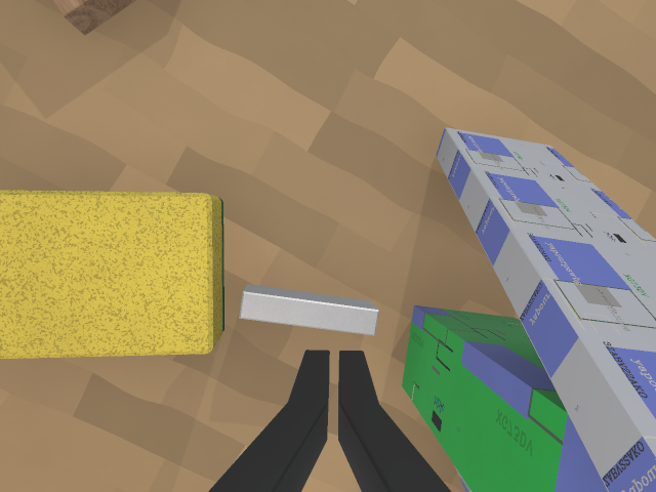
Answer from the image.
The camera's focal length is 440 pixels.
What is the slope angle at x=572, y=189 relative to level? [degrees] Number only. 59
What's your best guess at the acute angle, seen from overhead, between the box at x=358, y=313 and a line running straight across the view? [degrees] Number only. 9
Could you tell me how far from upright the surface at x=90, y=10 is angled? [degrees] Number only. 0
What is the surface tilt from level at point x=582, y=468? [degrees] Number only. 0
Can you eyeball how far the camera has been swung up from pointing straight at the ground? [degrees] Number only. 6
